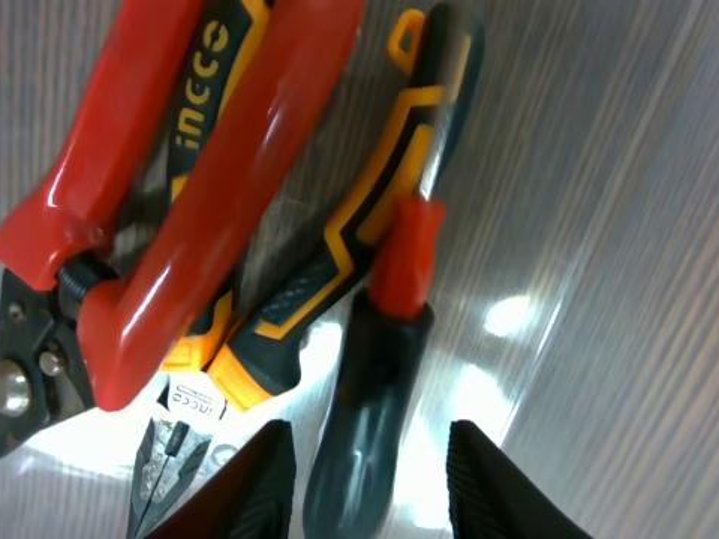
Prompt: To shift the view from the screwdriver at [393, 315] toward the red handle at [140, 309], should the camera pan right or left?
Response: left

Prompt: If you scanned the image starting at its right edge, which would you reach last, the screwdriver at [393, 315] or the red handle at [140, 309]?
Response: the red handle

